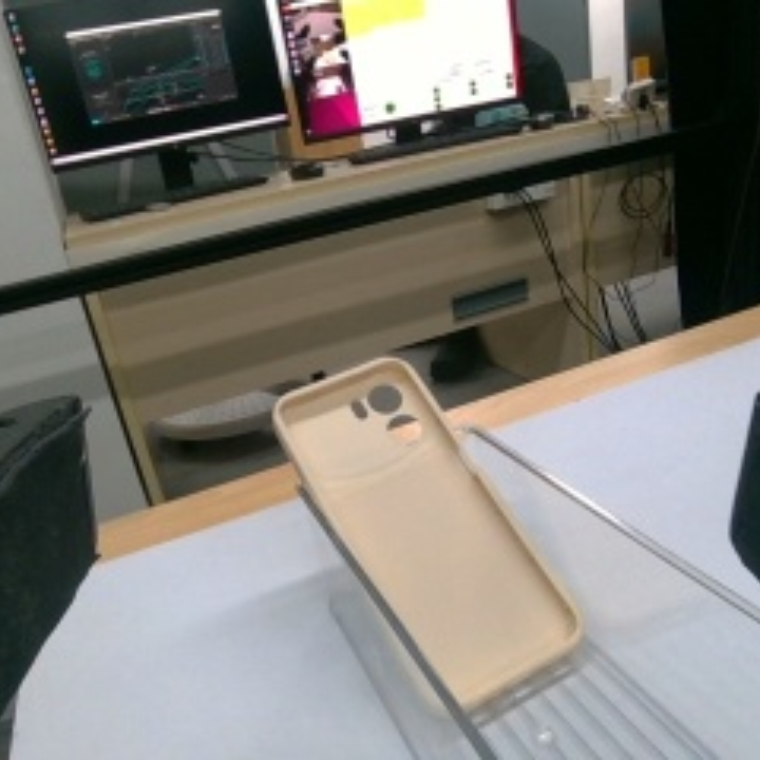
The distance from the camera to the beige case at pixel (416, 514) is 32.8 cm.
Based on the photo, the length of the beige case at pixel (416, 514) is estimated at 16.9 cm.
